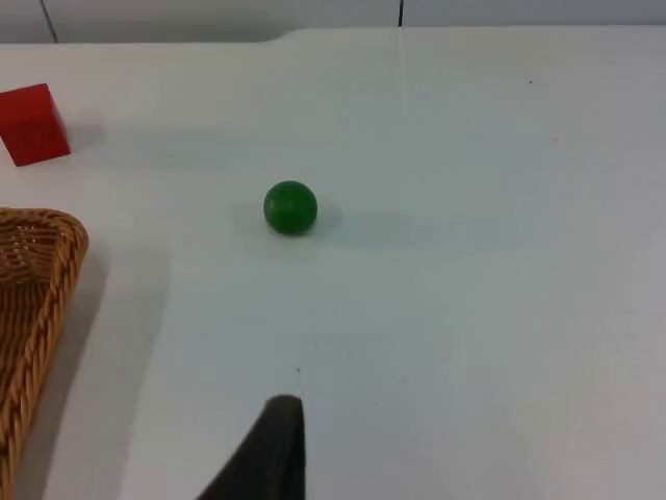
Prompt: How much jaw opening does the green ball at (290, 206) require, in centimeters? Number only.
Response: 4.3

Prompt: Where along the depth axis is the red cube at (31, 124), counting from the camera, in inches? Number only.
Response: 22.0

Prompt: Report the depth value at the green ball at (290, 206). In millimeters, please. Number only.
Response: 501

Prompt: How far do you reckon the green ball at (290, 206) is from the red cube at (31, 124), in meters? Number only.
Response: 0.248

